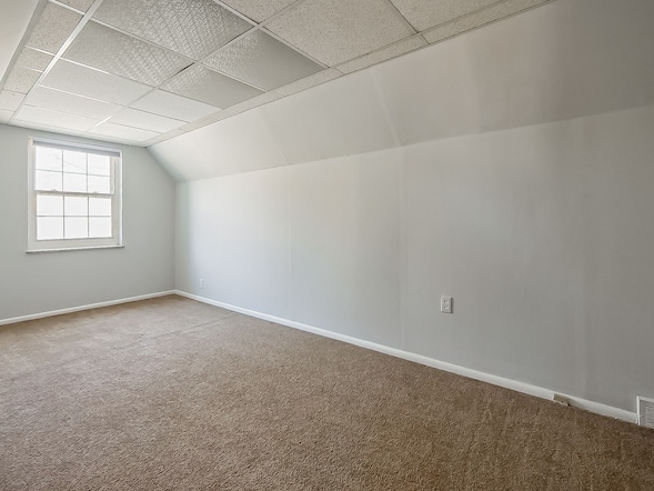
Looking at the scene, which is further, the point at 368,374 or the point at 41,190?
the point at 41,190

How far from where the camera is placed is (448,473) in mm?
1543

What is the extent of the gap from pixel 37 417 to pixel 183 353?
3.64 ft

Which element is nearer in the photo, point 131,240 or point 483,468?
point 483,468

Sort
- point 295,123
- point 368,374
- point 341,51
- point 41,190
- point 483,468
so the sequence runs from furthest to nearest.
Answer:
point 41,190, point 295,123, point 368,374, point 341,51, point 483,468

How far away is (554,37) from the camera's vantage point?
1.86 metres

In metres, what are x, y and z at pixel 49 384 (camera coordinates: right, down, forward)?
(-2.08, 1.05, 2.40)

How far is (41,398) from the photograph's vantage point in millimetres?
2210

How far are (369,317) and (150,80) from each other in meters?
2.78

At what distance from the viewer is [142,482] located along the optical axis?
1.47 metres

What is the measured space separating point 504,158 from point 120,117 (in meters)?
3.76

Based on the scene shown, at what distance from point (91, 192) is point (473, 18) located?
194 inches

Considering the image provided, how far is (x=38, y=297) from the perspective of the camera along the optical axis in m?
4.01

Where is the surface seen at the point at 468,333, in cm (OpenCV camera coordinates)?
(113, 71, 259)

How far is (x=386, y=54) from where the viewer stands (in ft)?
7.32

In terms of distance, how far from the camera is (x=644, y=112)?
6.33ft

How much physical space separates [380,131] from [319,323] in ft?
6.73

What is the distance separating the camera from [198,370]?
2.65 meters

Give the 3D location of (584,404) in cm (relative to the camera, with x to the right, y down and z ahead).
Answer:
(168, 104, 212)

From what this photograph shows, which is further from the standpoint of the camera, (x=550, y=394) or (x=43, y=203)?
(x=43, y=203)

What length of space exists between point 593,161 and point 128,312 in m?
5.08

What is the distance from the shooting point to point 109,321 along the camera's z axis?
3.91 metres

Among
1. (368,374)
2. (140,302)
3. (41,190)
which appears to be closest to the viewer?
(368,374)
